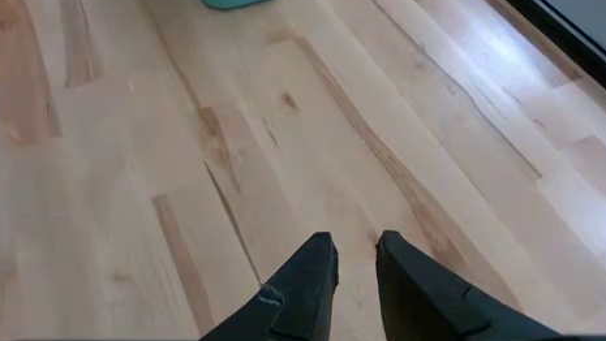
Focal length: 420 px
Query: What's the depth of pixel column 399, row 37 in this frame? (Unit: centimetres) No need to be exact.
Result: 41 cm from the camera.
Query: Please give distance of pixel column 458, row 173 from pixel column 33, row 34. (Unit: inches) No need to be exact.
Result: 15 in or so.
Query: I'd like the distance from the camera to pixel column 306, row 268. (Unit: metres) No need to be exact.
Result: The camera is 0.08 m from pixel column 306, row 268.
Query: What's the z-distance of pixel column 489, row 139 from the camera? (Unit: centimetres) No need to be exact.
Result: It's roughly 34 cm from the lens.
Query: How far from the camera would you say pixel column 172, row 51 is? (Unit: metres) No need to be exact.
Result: The camera is 0.38 m from pixel column 172, row 51.
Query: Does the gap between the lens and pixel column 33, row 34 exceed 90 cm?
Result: No.
